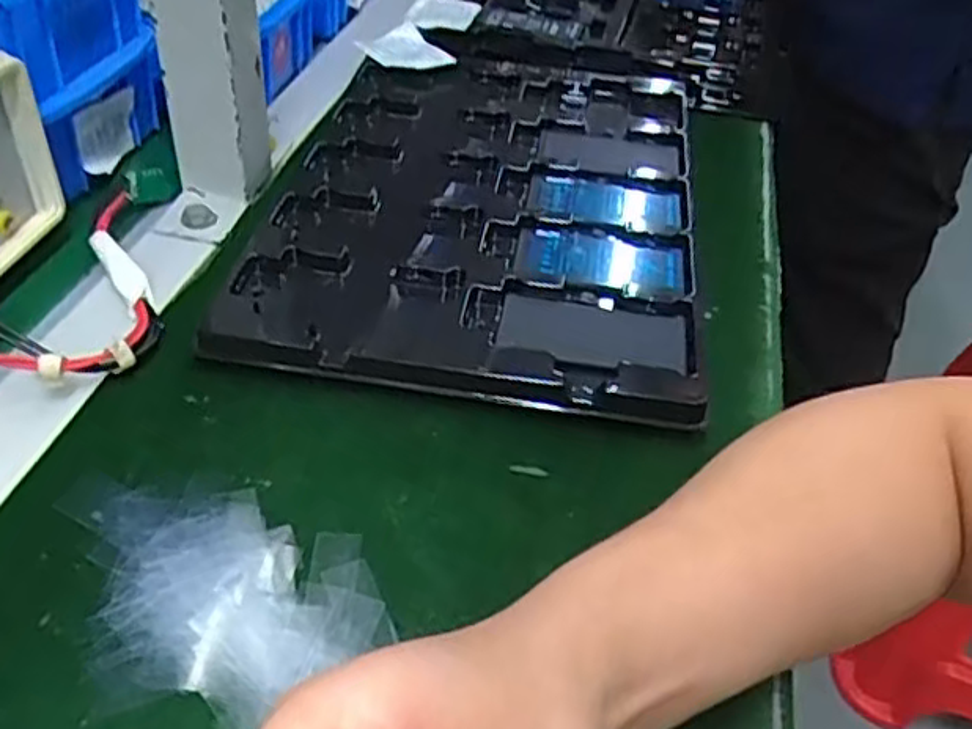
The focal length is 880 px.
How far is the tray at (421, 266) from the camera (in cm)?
50.1
